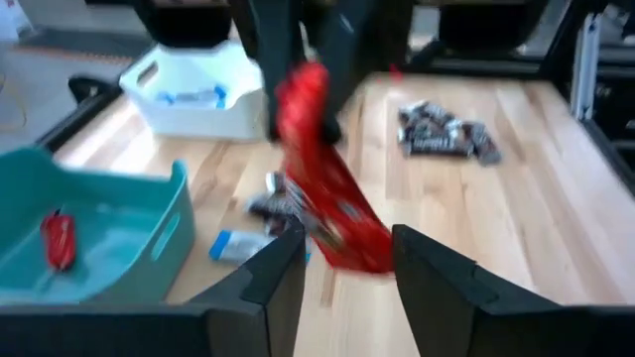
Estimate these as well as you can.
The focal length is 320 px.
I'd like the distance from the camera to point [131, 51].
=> 2747 millimetres
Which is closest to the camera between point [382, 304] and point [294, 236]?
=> point [294, 236]
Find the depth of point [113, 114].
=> 499 millimetres
